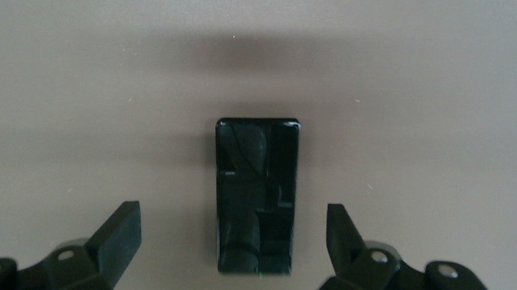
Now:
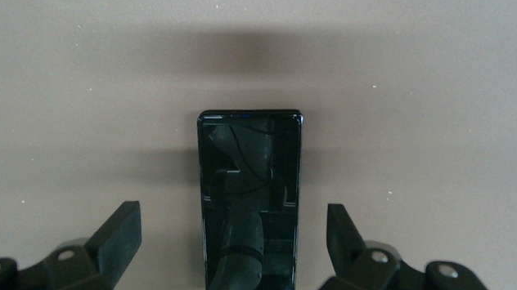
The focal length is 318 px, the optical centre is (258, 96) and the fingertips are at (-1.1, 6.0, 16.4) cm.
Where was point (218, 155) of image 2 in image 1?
[224, 154]
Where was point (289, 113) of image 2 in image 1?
[289, 121]
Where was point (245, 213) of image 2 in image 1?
[243, 212]
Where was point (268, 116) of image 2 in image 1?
[268, 123]
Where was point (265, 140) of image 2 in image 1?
[261, 139]
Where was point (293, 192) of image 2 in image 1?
[288, 192]
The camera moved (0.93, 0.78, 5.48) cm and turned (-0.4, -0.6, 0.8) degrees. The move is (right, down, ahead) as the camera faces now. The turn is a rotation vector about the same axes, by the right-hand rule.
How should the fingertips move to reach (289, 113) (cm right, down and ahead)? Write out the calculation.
In image 1: (289, 121)
Lens distortion: small
Corrected for the turn = (289, 121) rotated by (0.4, 0.6, -0.8) degrees = (293, 118)
Parallax in y = 118 - 113 = 5 px, too small to triangulate
Depth ≈ 21.2 cm
Right of the camera = (x - centre x) * depth / focal length = (289 - 258) * 21.2 / 318 = 2.1 cm
Down from the camera = (y - centre y) * depth / focal length = (113 - 96) * 21.2 / 318 = 1.1 cm
From the fingertips = (right, down, depth) - fingertips = (2.1, 1.1, 21.2) - (-1.1, 6.0, 16.4) = (3.2, -4.9, 4.8) cm
Between the fingers? no
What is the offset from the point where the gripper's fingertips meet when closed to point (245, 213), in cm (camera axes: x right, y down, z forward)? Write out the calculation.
In image 1: (243, 212)
Lens distortion: small
Corrected for the turn = (243, 212) rotated by (0.4, 0.6, -0.8) degrees = (248, 210)
Parallax in x = 248 - 245 = 3 px, too small to triangulate
Depth ≈ 22.8 cm
Right of the camera = (x - centre x) * depth / focal length = (245 - 258) * 22.8 / 318 = -0.9 cm
Down from the camera = (y - centre y) * depth / focal length = (213 - 96) * 22.8 / 318 = 8.4 cm
From the fingertips = (right, down, depth) - fingertips = (-0.9, 8.4, 22.8) - (-1.1, 6.0, 16.4) = (0.2, 2.4, 6.4) cm
Between the fingers? no
